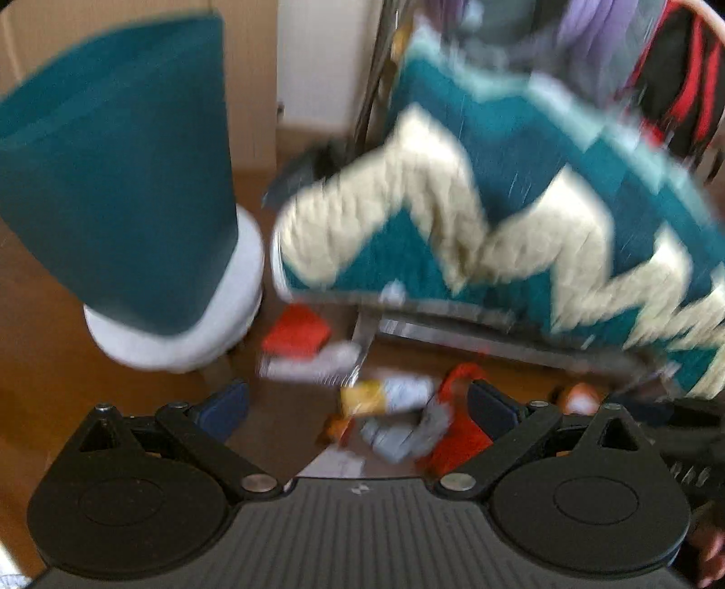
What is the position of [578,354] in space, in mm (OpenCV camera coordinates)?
(363, 80, 493)

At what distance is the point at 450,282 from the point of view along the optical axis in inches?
11.95

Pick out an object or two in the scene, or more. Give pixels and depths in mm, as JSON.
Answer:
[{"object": "metal frame rail", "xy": [468, 341], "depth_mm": 494}, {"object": "yellow-and-white wrapper", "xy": [385, 396], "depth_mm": 486}, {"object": "red-and-white packet", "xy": [298, 340], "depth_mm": 553}, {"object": "red bag", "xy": [458, 434], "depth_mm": 492}, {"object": "teal trash bin", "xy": [118, 181], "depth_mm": 173}]

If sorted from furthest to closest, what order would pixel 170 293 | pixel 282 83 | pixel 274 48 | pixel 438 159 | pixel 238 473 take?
pixel 282 83, pixel 274 48, pixel 170 293, pixel 438 159, pixel 238 473

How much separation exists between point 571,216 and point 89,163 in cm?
33.4

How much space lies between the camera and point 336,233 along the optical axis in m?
0.263

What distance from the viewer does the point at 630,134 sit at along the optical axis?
0.408 metres

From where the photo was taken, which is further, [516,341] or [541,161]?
[516,341]

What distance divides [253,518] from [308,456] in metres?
0.477

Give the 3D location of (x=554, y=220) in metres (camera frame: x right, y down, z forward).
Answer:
(0.144, -0.064, 0.223)

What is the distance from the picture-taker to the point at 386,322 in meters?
0.486

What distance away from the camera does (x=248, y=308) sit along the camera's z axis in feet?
1.395

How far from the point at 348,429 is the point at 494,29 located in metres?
0.620

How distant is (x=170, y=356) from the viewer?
0.367 metres

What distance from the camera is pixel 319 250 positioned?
0.898 ft

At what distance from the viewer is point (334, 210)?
255 millimetres

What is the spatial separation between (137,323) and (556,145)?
48.5cm
